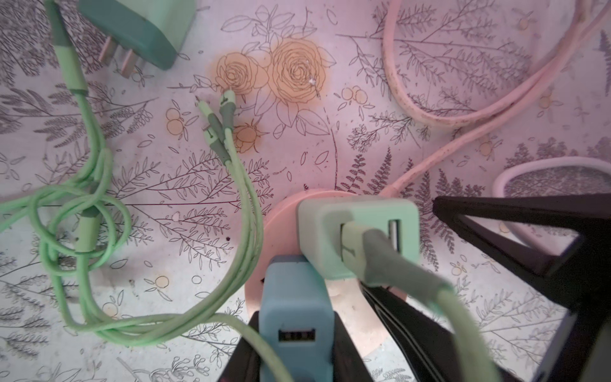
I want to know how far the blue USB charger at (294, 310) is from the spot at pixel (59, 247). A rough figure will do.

approximately 152 millimeters

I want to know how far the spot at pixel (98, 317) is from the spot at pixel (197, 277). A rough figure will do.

approximately 61 millimeters

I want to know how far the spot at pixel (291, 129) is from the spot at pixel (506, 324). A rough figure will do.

approximately 223 millimeters

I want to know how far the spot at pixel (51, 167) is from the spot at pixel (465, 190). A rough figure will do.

approximately 279 millimeters

